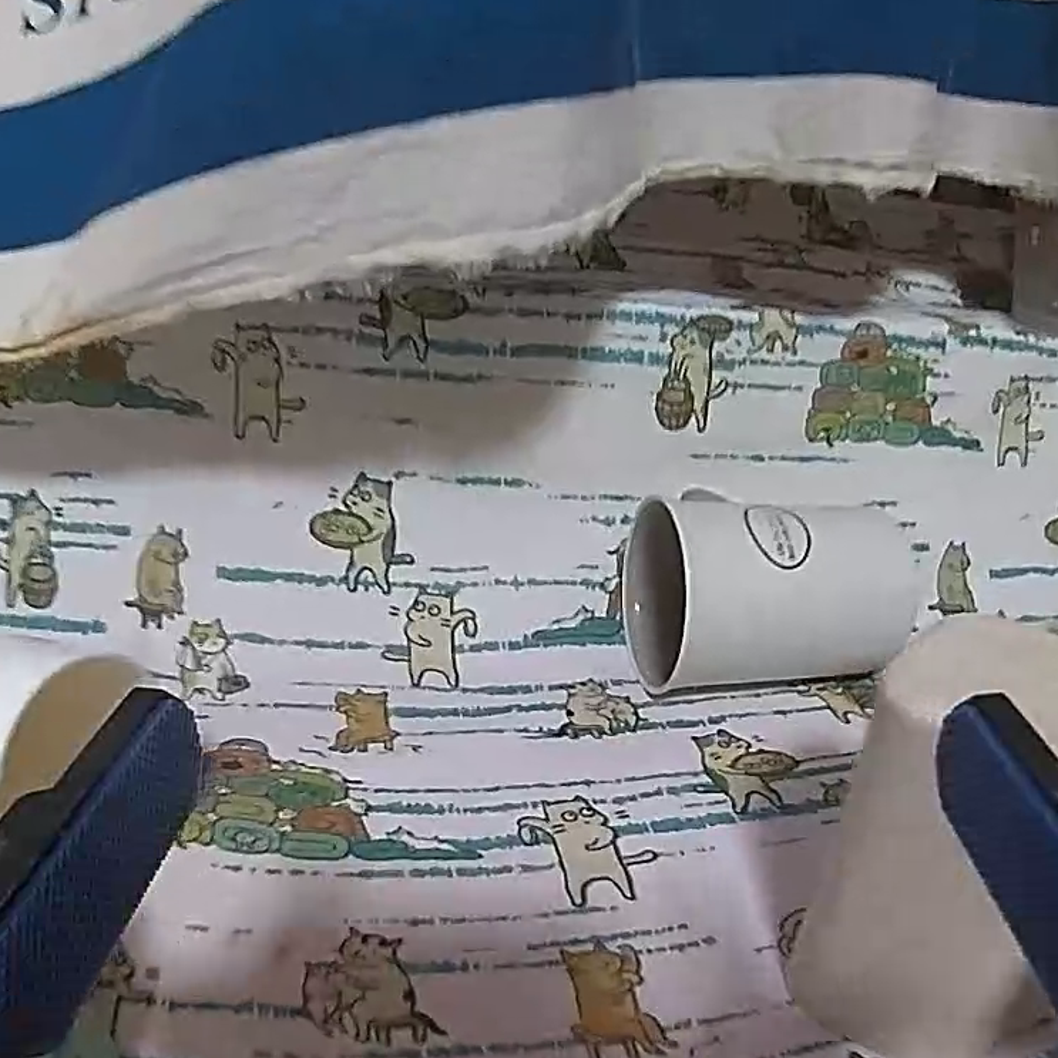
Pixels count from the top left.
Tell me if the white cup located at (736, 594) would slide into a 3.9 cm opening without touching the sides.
no
